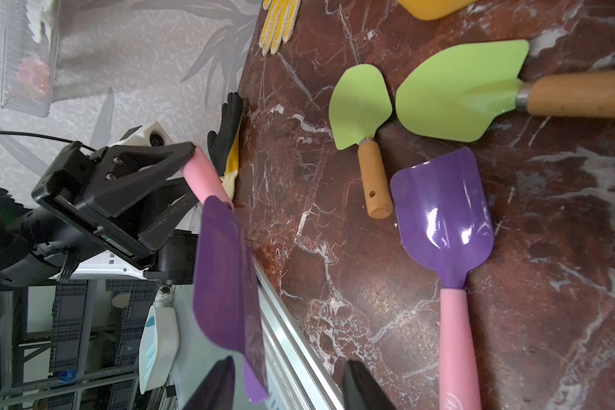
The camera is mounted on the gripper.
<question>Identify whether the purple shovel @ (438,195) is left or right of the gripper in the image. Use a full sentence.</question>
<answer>To center on the purple shovel @ (438,195), the arm must translate right.</answer>
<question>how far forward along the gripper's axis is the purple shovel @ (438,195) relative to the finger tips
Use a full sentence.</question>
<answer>Counting only the direction the gripper points, the purple shovel @ (438,195) is ahead of the jaw tips by 13.5 centimetres.</answer>
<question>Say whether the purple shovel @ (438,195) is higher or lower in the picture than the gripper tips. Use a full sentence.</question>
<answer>The purple shovel @ (438,195) is higher in the picture.</answer>
